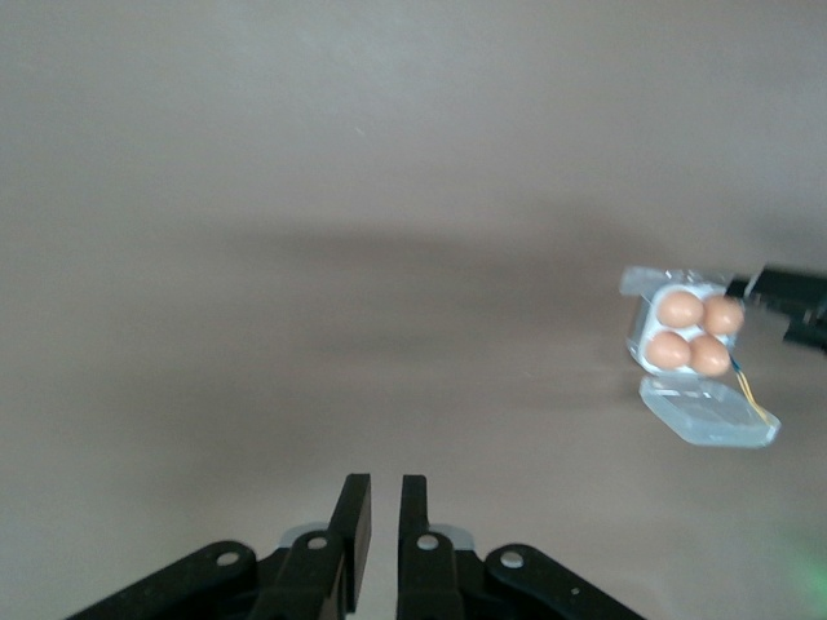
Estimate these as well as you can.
Can I get the width of the orange-brown egg located at (711,355)?
(A) 16.8 cm
(B) 1.9 cm
(C) 8.1 cm
(D) 3.9 cm
Answer: (D)
How far into the scene is the orange-brown egg located at (711,355), counting from the camera?
(A) 53.0 cm
(B) 14.3 cm
(C) 27.6 cm
(D) 101.9 cm
Answer: (A)
